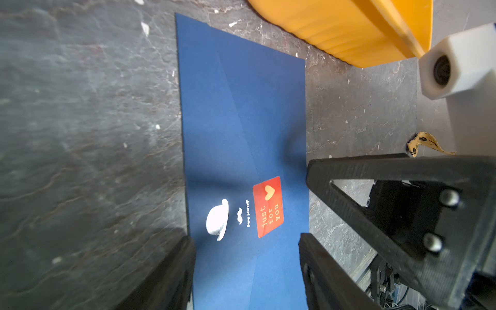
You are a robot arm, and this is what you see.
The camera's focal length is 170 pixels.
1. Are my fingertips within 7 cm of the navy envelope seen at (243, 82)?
No.
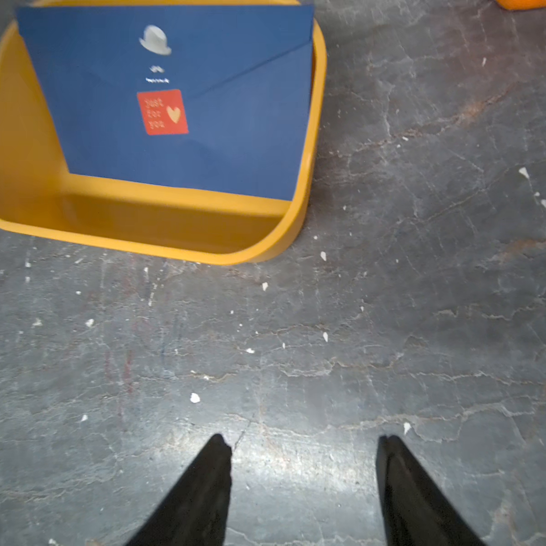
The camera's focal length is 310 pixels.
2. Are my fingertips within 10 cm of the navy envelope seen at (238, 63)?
No.
